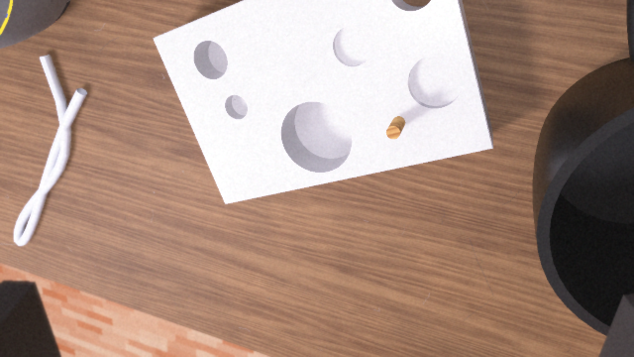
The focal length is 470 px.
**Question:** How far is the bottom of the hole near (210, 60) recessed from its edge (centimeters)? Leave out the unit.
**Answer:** 1.5

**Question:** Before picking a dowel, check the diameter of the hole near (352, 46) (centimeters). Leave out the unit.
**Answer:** 1.9

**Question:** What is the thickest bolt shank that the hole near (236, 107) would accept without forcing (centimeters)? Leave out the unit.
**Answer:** 1.3

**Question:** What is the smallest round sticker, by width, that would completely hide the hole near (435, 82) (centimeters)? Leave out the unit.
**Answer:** 2.5

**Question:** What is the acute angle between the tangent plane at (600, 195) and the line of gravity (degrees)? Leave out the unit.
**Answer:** 90

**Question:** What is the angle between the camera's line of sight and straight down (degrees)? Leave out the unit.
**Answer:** 30

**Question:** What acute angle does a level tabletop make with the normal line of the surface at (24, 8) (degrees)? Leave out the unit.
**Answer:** 2

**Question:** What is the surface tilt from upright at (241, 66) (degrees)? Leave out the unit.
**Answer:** 90

